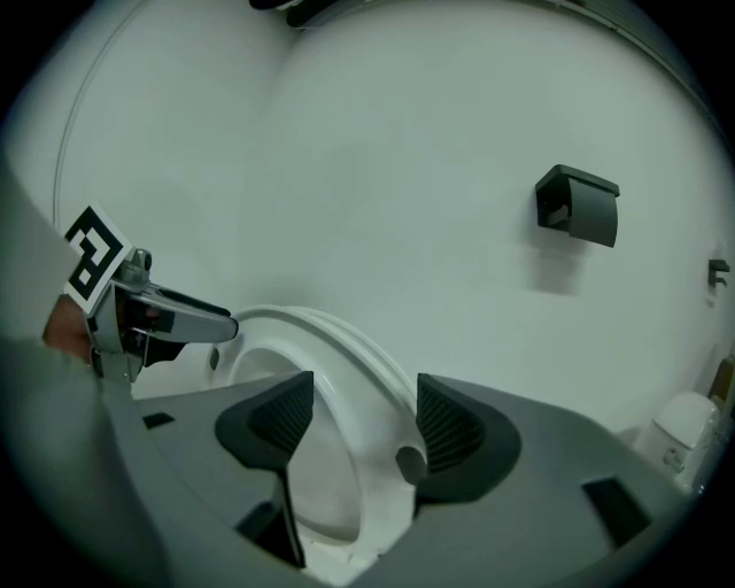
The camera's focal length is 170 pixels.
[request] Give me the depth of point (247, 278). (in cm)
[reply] 61.6 cm
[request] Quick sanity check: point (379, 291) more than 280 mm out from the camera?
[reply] yes
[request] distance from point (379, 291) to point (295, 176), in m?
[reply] 0.485 m
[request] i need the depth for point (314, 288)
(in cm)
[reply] 51.1 cm
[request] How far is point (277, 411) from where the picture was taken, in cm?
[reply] 5.7 cm
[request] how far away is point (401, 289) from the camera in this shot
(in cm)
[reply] 40.8 cm
